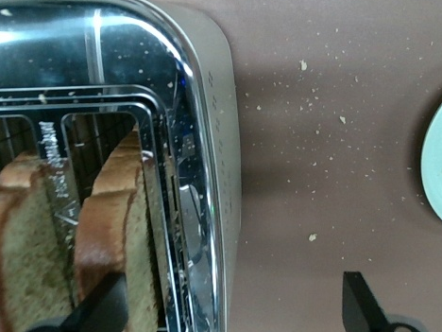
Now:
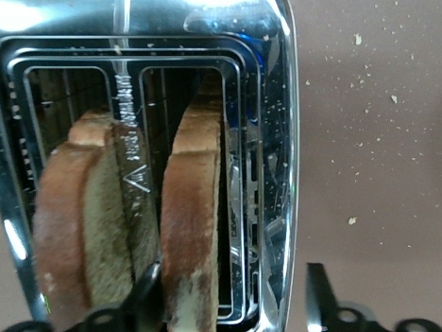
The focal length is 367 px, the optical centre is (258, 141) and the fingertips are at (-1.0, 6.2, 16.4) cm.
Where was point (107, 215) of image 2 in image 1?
[34, 250]
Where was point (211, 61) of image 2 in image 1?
[124, 107]
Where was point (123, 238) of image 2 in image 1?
[58, 270]
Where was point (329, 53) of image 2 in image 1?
[277, 79]
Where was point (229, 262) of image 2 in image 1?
[161, 288]
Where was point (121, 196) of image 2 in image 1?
[53, 230]
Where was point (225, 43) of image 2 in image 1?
[136, 90]
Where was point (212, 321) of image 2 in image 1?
out of view
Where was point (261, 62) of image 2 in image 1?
[167, 107]
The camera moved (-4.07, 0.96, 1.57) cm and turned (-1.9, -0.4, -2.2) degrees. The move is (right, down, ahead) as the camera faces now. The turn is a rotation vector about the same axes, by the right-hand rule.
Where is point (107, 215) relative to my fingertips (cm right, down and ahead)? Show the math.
Match in image 1: (34, 250)
Lens distortion: small
Without the rotation = (34, 250) rotated by (1.9, 0.4, 2.2) degrees = (36, 228)
Shift in x = 36 - 107 = -71 px
Pixels from centre = 36 - 258 = -222 px
Depth = (focal length × move right - pixels from centre × move ahead) / shift = (367 × (-4.07) - (-222) × 1.57) / (-71) = (-1493.69 - (-348.54)) / (-71) = -1145.15 / (-71) = 16.1 cm
Right of the camera = (x - centre x) × depth / focal length = (107 - 258) × 16.1 / 367 = -6.6 cm
Down from the camera = (y - centre y) × depth / focal length = (215 - 141) × 16.1 / 367 = 3.2 cm
From the fingertips = (right, down, depth) - fingertips = (-6.6, 3.2, 16.1) - (-1.0, 6.2, 16.4) = (-5.6, -3.0, -0.3) cm
Between the fingers? no
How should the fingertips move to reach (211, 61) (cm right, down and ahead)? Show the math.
Match in image 1: (124, 107)
Lens distortion: small
Without the rotation = (124, 107) rotated by (1.9, 0.4, 2.2) degrees = (128, 90)
Shift in x = 128 - 211 = -83 px
Pixels from centre = 128 - 258 = -130 px
Depth = (focal length × move right - pixels from centre × move ahead) / shift = (367 × (-4.07) - (-130) × 1.57) / (-83) = (-1493.69 - (-204.1)) / (-83) = -1289.59 / (-83) = 15.5 cm
Right of the camera = (x - centre x) × depth / focal length = (211 - 258) × 15.5 / 367 = -2.0 cm
Down from the camera = (y - centre y) × depth / focal length = (61 - 141) × 15.5 / 367 = -3.4 cm
From the fingertips = (right, down, depth) - fingertips = (-2.0, -3.4, 15.5) - (-1.0, 6.2, 16.4) = (-1.0, -9.6, -0.9) cm
Between the fingers? no
